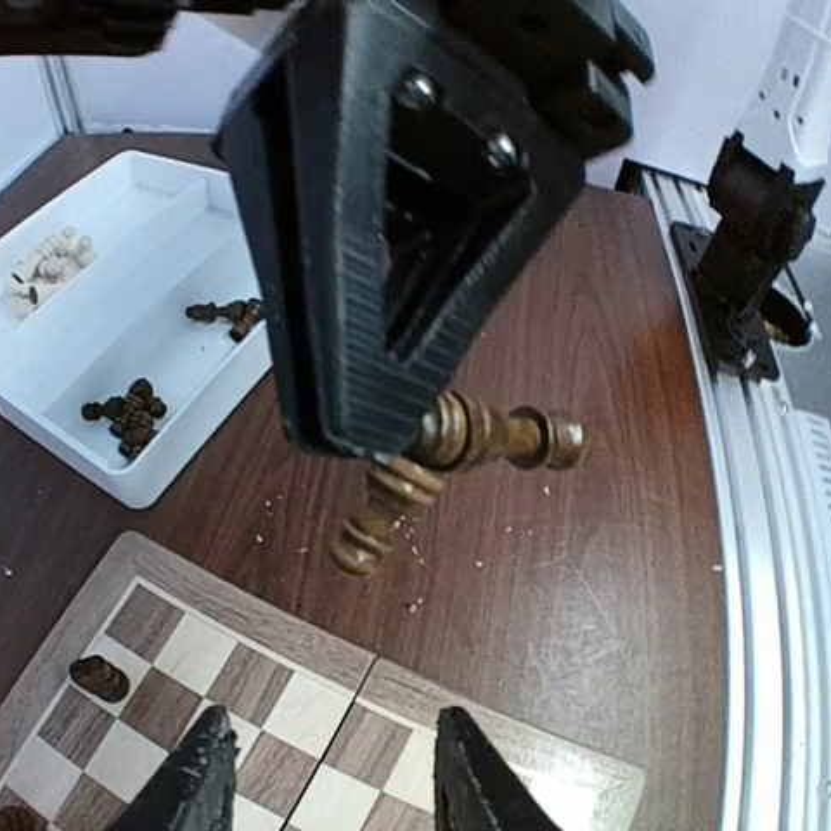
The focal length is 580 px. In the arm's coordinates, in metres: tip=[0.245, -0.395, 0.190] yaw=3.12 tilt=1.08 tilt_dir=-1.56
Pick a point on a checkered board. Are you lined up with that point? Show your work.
Checkered board: at (333, 722)
Going straight down, the gripper lands at: (358, 781)
Offset right in the picture ≈ -0.012 m
Offset up in the picture ≈ 0.027 m
Picture right, in the arm's axes = (cos(yaw), sin(yaw)) = (cos(3.12), sin(3.12)) = (-1.000, 0.022)
Picture up, in the arm's axes = (-sin(yaw), cos(yaw)) = (-0.022, -1.000)
Move = offset right * picture right + offset up * picture up = -0.012 * (-1.000, 0.022) + 0.027 * (-0.022, -1.000) = (0.011, -0.027) m
New position = tip + move = (0.245, -0.395) + (0.011, -0.027) = (0.256, -0.422) m
Distance to move = sqrt(0.011^2 + (-0.027)^2) = 0.029 m
Lined up (within 0.02 m)? 0.029 >= 0.02, so no
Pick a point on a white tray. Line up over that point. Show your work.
White tray: at (160, 217)
Going straight down, the gripper lands at: (358, 781)
Offset right in the picture ≈ -0.157 m
Offset up in the picture ≈ 0.398 m
Picture right, in the arm's axes = (cos(yaw), sin(yaw)) = (cos(3.12), sin(3.12)) = (-1.000, 0.022)
Picture up, in the arm's axes = (-sin(yaw), cos(yaw)) = (-0.022, -1.000)
Move = offset right * picture right + offset up * picture up = -0.157 * (-1.000, 0.022) + 0.398 * (-0.022, -1.000) = (0.148, -0.401) m
New position = tip + move = (0.245, -0.395) + (0.148, -0.401) = (0.393, -0.796) m
Distance to move = sqrt(0.148^2 + (-0.401)^2) = 0.427 m
Lined up before moving (within 0.02 m)? 0.427 >= 0.02, so no
